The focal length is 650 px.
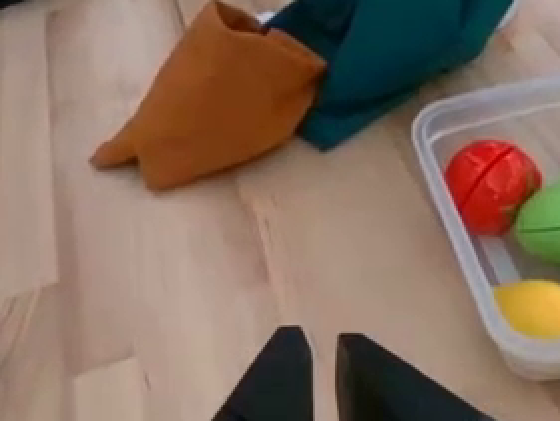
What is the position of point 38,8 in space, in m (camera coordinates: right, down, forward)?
(-0.264, -0.219, 0.711)

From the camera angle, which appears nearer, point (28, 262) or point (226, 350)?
point (226, 350)

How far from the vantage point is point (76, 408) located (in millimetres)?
377

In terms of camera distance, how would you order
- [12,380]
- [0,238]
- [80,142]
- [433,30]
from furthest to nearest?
1. [80,142]
2. [0,238]
3. [433,30]
4. [12,380]

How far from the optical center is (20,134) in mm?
565

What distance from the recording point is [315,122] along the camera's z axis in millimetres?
477

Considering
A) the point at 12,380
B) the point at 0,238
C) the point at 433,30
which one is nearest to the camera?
the point at 12,380

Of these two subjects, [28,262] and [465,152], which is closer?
[465,152]

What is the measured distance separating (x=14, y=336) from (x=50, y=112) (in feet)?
0.769

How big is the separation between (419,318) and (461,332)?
0.024 meters

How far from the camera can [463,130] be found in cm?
38.8

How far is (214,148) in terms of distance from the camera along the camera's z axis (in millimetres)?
464

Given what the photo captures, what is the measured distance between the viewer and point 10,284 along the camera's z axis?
1.481 ft

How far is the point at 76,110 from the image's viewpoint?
0.573 metres

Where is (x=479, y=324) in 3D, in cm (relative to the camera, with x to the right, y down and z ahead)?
(11.1, 6.4, 36.5)

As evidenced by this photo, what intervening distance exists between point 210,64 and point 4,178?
21.2 cm

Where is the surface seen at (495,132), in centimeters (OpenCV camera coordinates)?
(12.7, -4.5, 39.2)

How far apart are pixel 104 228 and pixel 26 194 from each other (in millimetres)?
88

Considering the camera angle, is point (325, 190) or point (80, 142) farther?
point (80, 142)

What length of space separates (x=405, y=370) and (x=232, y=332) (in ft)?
1.008

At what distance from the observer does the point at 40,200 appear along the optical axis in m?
0.505

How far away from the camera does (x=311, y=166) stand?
1.542 ft

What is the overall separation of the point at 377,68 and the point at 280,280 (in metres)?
0.164
